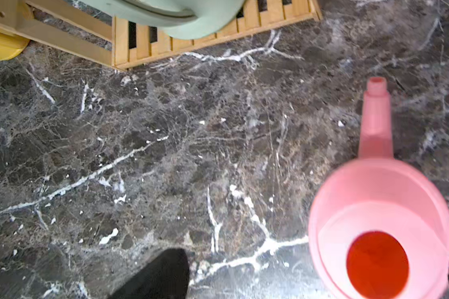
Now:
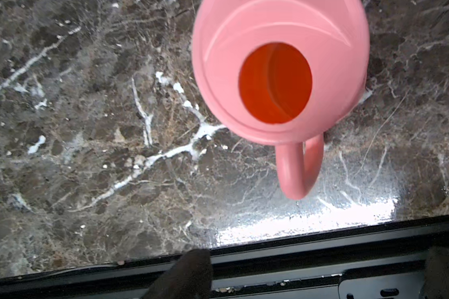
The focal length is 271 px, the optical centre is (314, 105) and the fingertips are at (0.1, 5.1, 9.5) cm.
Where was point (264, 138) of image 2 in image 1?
out of view
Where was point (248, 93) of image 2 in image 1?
[353, 269]
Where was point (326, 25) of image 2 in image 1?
[423, 227]
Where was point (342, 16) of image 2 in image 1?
[436, 222]
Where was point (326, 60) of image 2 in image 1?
[422, 256]
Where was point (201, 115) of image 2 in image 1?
[267, 230]
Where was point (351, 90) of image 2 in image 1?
[441, 283]
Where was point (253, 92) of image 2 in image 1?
[356, 267]
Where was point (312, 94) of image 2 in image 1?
[408, 283]
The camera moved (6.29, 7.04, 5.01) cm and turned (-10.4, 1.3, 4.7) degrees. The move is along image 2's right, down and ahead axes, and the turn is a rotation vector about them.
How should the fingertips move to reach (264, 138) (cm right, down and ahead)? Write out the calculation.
Same point in image 1: out of view, so can't triangulate
Depth by eye ≈ 13.9 cm
Right of the camera = (x − centre x) × depth ÷ focal length = (264 − 314) × 13.9 ÷ 271 = -2.6 cm
Down from the camera = (y − centre y) × depth ÷ focal length = (138 − 105) × 13.9 ÷ 271 = 1.7 cm
Offset = (right, down, depth) − fingertips = (-2.6, 1.7, 13.9) − (0.1, 5.1, 9.5) = (-2.7, -3.4, 4.4) cm
Between the fingers? no
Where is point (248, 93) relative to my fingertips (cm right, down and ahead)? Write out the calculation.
Same point in image 1: (353, 269)
Lens distortion: small, but non-square pixels can throw off triangulation
Depth by eye ≈ 14.3 cm
Right of the camera = (x − centre x) × depth ÷ focal length = (248 − 314) × 14.3 ÷ 271 = -3.5 cm
Down from the camera = (y − centre y) × depth ÷ focal length = (93 − 105) × 14.3 ÷ 271 = -0.6 cm
Offset = (right, down, depth) − fingertips = (-3.5, -0.6, 14.3) − (0.1, 5.1, 9.5) = (-3.6, -5.7, 4.8) cm
Between the fingers? no
